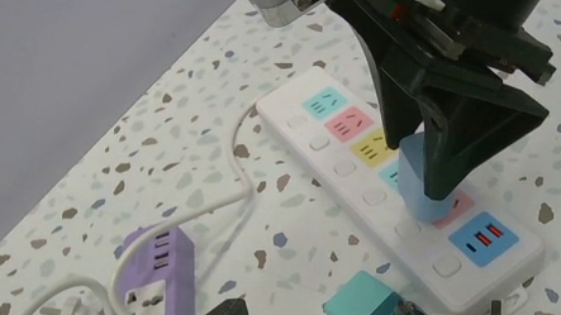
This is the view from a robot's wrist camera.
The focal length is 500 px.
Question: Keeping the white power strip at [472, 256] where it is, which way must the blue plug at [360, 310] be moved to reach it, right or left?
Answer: Right.

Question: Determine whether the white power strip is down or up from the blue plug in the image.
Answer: Up.

